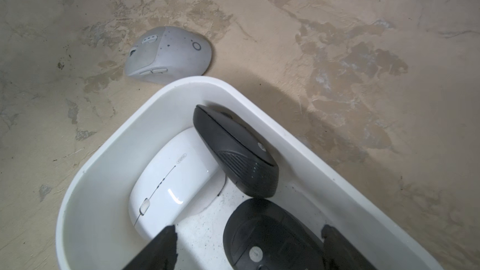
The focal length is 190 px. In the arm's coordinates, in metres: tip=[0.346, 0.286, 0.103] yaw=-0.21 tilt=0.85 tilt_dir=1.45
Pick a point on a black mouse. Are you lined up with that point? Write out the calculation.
Black mouse: at (274, 252)
Spot straight below the gripper: (257, 230)
Offset right in the image ≈ 0.013 m
Offset up in the image ≈ -0.014 m
Image right, in the arm's axes = (cos(yaw), sin(yaw)) = (cos(-0.21), sin(-0.21)) = (0.978, -0.208)
Image up, in the arm's axes = (-sin(yaw), cos(yaw)) = (0.208, 0.978)
Move = offset right · image right + offset up · image up = 0.013 · (0.978, -0.208) + (-0.014) · (0.208, 0.978) = (0.010, -0.016) m
New position = tip + move = (0.346, 0.286) + (0.010, -0.016) = (0.356, 0.270) m
Distance to move = √(0.010² + (-0.016)²) = 0.019 m
Lined up (within 0.02 m)? 0.019 < 0.02, so yes
